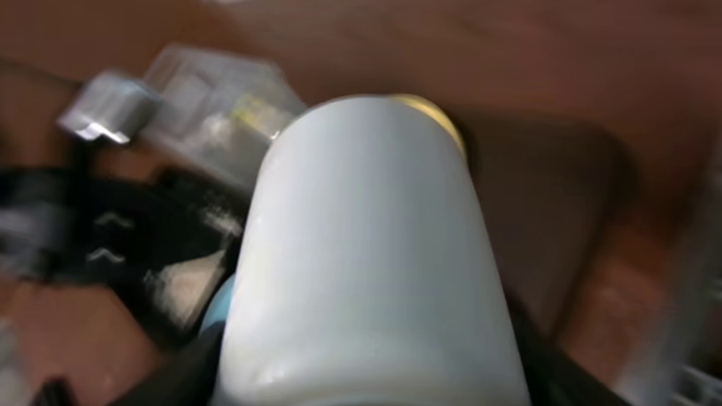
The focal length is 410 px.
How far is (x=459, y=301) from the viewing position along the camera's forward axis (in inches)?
2.89

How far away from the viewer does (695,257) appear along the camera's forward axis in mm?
241

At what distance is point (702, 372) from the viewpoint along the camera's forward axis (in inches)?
8.35

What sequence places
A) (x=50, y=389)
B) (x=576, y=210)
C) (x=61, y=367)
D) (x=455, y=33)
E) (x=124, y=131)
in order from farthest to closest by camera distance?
(x=61, y=367), (x=50, y=389), (x=455, y=33), (x=576, y=210), (x=124, y=131)

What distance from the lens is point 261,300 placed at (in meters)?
0.075

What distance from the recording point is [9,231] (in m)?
0.216

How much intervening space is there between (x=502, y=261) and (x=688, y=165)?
0.442 ft

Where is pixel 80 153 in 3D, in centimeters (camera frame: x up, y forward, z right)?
(2.9, 23.6, -16.5)

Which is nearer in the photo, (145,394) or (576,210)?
(145,394)

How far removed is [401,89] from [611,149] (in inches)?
8.85

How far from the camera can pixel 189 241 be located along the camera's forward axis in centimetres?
24.7

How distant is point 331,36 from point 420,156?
53.6cm

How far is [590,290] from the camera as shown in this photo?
0.263m

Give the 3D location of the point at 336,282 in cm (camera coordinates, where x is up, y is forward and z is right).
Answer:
(-1.4, 7.1, -0.4)

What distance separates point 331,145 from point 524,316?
0.778 feet

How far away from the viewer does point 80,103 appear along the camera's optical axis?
0.241 m

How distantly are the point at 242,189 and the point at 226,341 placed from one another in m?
0.385

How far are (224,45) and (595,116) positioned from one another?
0.686 metres

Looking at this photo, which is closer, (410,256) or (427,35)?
(410,256)

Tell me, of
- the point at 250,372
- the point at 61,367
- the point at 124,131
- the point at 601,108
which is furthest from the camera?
the point at 61,367

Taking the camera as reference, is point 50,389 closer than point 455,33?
No

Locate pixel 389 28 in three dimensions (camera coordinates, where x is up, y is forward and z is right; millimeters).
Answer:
(221, 512, 36)

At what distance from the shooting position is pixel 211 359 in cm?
8.4
